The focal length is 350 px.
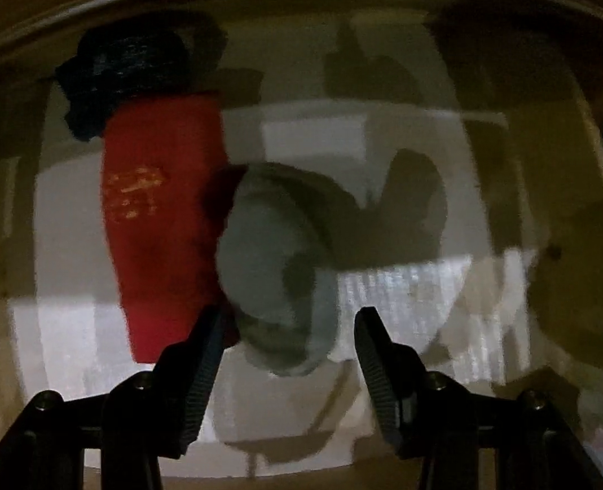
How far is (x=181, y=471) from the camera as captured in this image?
0.505 ft

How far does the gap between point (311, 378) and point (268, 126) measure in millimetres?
132

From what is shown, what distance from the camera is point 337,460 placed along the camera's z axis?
0.518 ft

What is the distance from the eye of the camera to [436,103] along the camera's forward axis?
0.598 feet

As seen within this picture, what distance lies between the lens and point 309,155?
176mm

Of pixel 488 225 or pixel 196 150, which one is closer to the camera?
pixel 196 150

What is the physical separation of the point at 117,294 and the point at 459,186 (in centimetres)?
19.4

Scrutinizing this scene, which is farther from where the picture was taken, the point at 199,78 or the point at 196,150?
the point at 199,78

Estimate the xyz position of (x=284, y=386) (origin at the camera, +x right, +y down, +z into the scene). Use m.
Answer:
(-0.008, 0.071, 0.162)

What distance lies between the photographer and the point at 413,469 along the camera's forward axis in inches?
5.66

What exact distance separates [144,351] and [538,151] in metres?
0.234

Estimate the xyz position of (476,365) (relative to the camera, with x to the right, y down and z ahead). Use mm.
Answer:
(96, 67, 166)

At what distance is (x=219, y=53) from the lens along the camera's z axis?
181 mm

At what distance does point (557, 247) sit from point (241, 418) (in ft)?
0.661

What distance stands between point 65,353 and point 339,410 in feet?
0.508

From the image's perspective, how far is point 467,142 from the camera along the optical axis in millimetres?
180

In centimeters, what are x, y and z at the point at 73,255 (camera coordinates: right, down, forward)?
(-12.8, 0.8, 16.5)

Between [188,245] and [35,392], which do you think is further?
[35,392]

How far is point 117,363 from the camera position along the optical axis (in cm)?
16.0

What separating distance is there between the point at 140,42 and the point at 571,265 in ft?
0.854

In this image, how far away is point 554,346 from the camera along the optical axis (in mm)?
165
